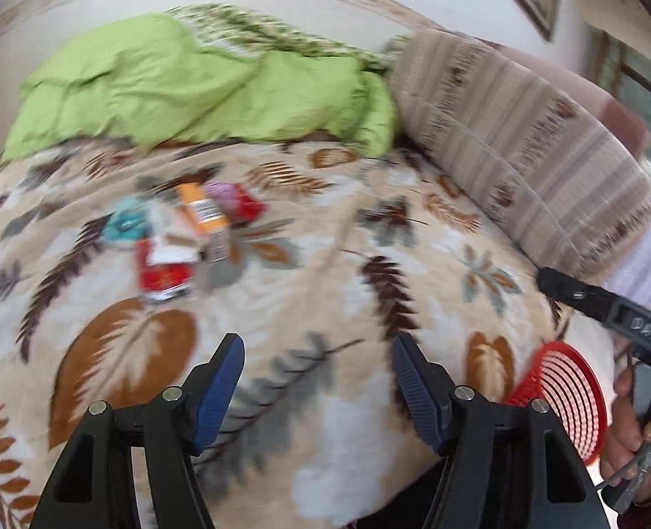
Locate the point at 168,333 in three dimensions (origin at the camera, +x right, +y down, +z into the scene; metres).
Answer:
(-0.134, 0.060, 0.206)

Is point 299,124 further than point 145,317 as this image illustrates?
Yes

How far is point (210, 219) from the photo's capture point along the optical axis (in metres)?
0.269

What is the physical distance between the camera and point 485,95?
0.468 m

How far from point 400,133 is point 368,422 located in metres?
0.783

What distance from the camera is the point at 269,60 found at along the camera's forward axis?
0.563m

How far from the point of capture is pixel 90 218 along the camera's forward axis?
270 millimetres

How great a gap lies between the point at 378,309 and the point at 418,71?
2.195 feet

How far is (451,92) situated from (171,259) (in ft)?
2.271

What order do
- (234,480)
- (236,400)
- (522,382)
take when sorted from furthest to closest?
(522,382)
(236,400)
(234,480)

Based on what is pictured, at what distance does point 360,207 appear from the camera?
0.437 meters

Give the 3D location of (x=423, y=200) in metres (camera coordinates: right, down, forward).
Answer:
(0.205, -0.134, 0.542)

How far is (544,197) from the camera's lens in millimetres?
409

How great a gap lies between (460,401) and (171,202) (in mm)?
405

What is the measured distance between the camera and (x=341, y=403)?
0.660 feet

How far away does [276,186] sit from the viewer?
17.25 inches

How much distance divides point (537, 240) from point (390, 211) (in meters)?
0.325

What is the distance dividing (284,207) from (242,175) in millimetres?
118

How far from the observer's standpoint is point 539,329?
0.335 meters

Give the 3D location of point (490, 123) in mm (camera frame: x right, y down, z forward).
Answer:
(373, -319, 484)

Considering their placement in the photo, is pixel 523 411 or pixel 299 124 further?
pixel 299 124

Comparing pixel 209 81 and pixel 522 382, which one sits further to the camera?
pixel 209 81

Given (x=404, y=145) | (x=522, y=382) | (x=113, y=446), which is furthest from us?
(x=404, y=145)
